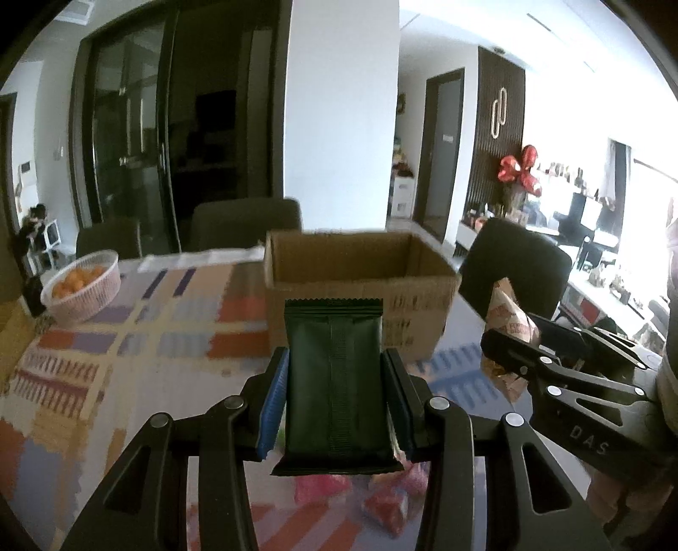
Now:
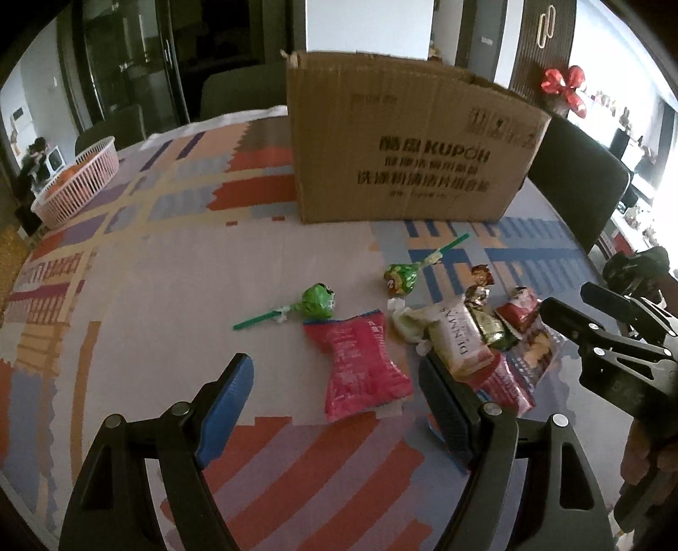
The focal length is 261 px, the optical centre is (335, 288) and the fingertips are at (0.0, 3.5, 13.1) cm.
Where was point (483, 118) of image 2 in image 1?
[401, 300]
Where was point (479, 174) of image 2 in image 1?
[404, 335]
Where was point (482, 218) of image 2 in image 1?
[415, 359]
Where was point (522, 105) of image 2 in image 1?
[433, 283]
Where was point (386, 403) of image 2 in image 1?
[335, 495]
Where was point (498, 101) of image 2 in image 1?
[411, 287]
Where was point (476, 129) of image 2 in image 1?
[397, 307]
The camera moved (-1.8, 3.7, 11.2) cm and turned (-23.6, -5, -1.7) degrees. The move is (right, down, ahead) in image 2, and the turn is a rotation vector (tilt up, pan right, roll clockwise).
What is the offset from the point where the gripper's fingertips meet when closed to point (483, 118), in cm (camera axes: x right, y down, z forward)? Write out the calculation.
Match in image 1: (401, 300)
Lens distortion: too large to triangulate
Depth ≈ 15.0 cm
Right of the camera ≈ 11.8 cm
Down from the camera ≈ -13.6 cm
From the fingertips = (right, down, depth) − fingertips = (11.8, -13.6, 15.0) − (0.0, 3.5, 13.1) = (11.8, -17.1, 1.9) cm
Between the fingers? no
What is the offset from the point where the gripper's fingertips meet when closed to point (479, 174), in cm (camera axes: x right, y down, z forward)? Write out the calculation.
Match in image 1: (404, 335)
Lens distortion: too large to triangulate
Depth ≈ 20.1 cm
Right of the camera ≈ 13.5 cm
Down from the camera ≈ -10.7 cm
From the fingertips = (right, down, depth) − fingertips = (13.5, -10.7, 20.1) − (0.0, 3.5, 13.1) = (13.5, -14.2, 7.0) cm
Between the fingers? no
